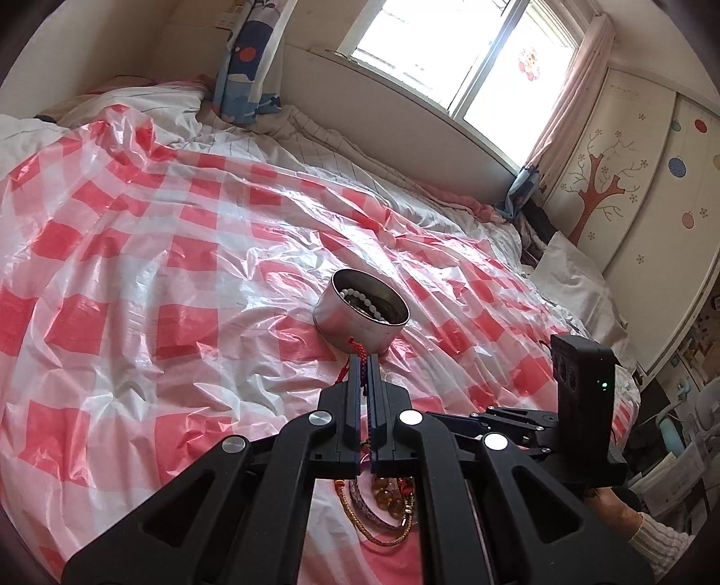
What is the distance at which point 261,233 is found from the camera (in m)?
0.394

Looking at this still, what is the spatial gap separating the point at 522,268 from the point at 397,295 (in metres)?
1.085

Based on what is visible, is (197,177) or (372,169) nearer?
(197,177)

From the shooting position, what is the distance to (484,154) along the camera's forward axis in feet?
3.989

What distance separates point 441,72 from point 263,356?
1.560 m

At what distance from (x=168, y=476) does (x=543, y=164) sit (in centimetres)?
175.1

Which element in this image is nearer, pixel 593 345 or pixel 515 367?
pixel 593 345

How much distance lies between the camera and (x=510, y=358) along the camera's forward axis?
1.197ft

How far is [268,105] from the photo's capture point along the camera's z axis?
31.26 inches

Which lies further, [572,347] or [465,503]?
[572,347]

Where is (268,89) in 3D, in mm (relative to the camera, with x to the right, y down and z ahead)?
(-321, -730, 763)

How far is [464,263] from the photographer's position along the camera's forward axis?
56.9 centimetres

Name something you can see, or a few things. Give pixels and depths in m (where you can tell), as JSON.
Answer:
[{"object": "red cord bracelet", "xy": [356, 350]}, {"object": "checked plastic sheet", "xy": [135, 279], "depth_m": 0.196}, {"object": "metal tin", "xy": [362, 317], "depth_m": 0.264}]

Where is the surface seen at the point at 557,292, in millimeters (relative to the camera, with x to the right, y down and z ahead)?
(916, -1, 1033)

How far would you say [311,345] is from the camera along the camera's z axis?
26.0cm

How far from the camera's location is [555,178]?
140.1 cm

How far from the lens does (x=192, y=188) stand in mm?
391

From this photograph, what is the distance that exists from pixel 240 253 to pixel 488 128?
153.5 centimetres
